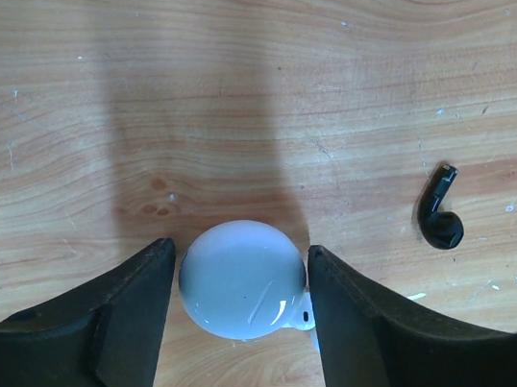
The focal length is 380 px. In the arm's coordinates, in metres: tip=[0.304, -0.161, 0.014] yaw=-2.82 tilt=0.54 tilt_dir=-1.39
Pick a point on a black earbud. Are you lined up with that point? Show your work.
Black earbud: pixel (441, 229)
Going straight down, the gripper lands at: (237, 250)
Gap right in the picture ≈ 0.078 m
Gap up in the picture ≈ 0.011 m
Picture right, in the arm's axes = (cos(yaw), sin(yaw)) = (cos(-2.82), sin(-2.82)) = (-0.949, -0.316)
Picture up, in the arm's axes = (-sin(yaw), cos(yaw)) = (0.316, -0.949)
Move = gap right × picture right + gap up × picture up = 0.078 × (-0.949, -0.316) + 0.011 × (0.316, -0.949) = (-0.071, -0.035) m
New position = tip + move = (0.304, -0.161) + (-0.071, -0.035) = (0.233, -0.196) m
Distance to move = √((-0.071)² + (-0.035)²) = 0.079 m
Lined up (within 0.02 m)? 0.079 ≥ 0.02, so no
